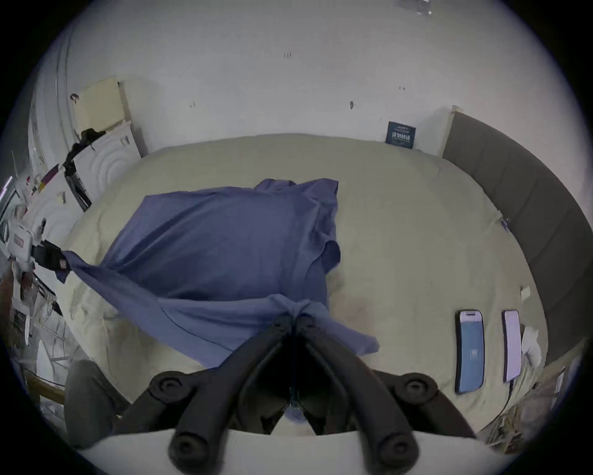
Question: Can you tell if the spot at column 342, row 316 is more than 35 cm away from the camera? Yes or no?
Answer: no

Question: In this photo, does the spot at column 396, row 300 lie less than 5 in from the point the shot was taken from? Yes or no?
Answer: no

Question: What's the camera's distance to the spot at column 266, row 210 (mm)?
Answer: 349

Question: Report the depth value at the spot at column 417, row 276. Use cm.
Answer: 26.2

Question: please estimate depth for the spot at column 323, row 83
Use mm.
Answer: 675

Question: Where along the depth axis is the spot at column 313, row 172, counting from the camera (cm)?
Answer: 50.6

